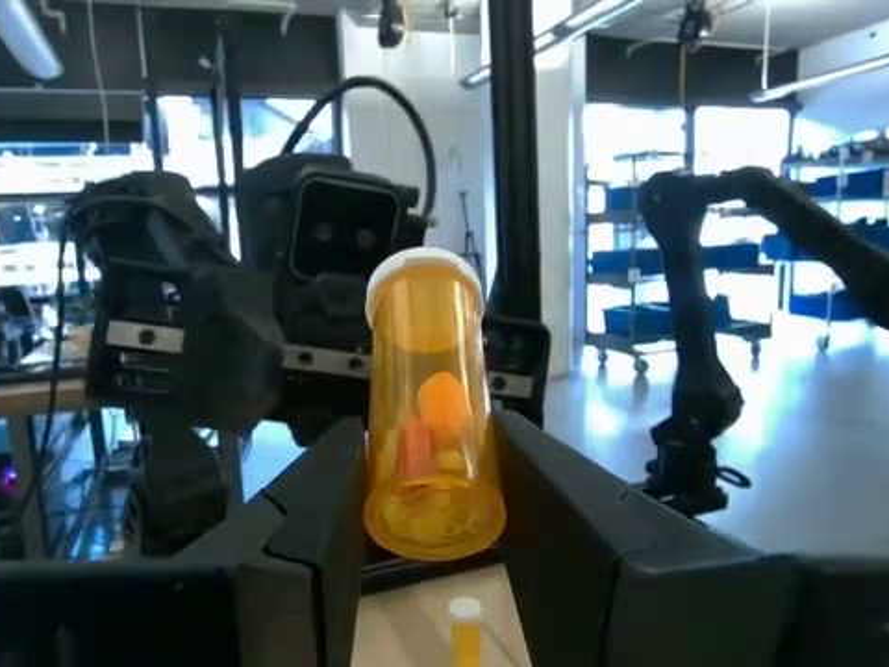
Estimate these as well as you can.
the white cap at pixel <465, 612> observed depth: 47.2 centimetres
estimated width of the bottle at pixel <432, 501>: 2.1 centimetres
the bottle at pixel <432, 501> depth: 9.4 centimetres
